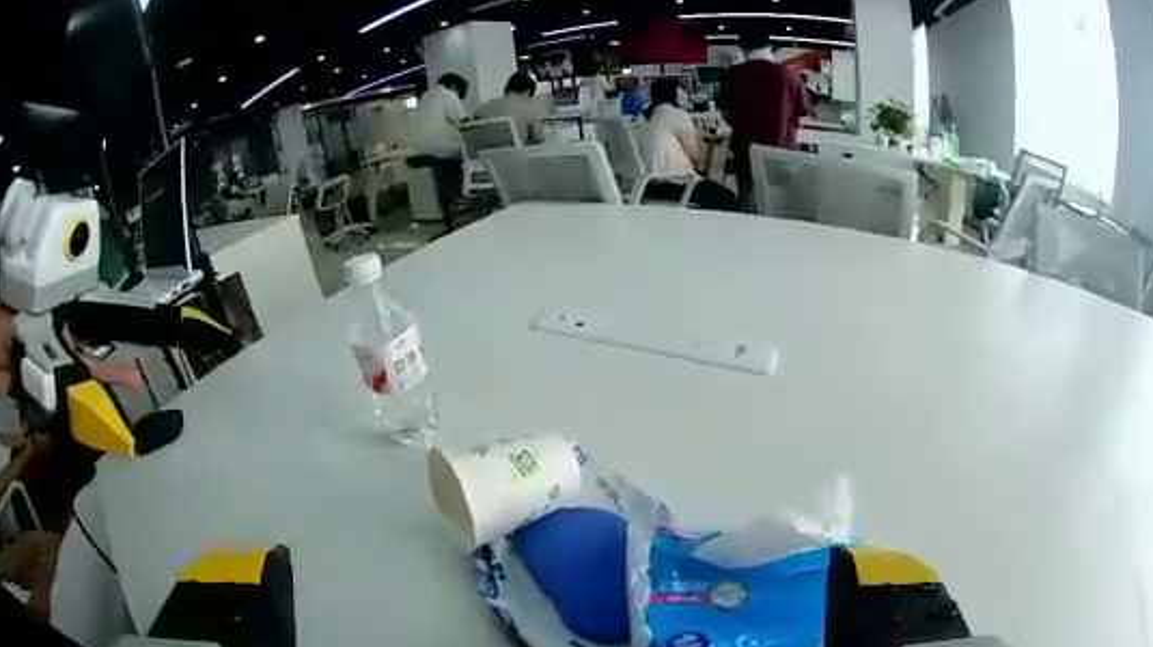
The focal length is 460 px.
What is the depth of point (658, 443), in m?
0.380
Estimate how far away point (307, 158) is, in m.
4.753
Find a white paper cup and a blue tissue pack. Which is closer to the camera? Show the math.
White paper cup: at (498, 486), depth ≈ 25.9 cm
Blue tissue pack: at (714, 615), depth ≈ 18.9 cm
Depths: 18.9 < 25.9
Closer: blue tissue pack
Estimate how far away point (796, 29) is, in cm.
386.2
